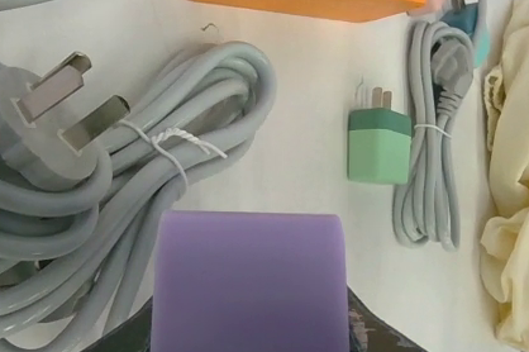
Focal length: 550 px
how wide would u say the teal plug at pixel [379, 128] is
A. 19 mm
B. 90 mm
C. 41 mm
C.
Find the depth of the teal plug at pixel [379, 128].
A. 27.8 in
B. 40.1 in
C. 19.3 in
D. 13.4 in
D.
